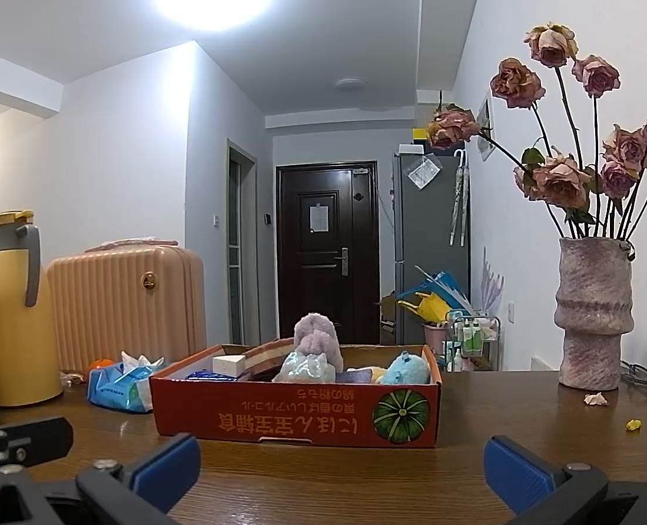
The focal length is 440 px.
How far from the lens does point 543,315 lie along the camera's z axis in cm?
141.8

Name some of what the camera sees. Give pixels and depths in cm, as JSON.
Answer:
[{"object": "red cardboard box", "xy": [296, 417], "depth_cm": 43.1}, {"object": "shiny pale toy", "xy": [305, 368], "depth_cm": 43.8}, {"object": "light blue plush", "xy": [406, 368], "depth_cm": 46.4}, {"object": "purple plush", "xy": [318, 335], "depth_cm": 48.3}]

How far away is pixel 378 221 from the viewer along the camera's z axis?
15.876ft

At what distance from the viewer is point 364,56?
3385 mm

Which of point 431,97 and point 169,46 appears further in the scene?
point 431,97

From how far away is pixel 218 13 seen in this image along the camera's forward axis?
2624mm

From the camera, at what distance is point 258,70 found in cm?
363.4

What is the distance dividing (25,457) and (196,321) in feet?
2.130

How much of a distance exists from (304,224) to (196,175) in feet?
6.564

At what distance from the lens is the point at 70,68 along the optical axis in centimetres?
297.9

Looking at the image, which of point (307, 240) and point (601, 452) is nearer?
point (601, 452)

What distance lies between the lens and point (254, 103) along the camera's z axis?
14.586 ft

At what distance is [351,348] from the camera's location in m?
0.640

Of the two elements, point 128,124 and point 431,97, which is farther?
point 431,97

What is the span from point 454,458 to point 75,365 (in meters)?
0.684

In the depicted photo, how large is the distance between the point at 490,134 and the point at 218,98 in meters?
2.314

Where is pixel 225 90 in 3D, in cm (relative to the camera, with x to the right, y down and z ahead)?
(-87.4, -156.3, 365.3)

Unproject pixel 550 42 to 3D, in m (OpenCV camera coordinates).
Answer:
(0.300, -0.318, 0.491)
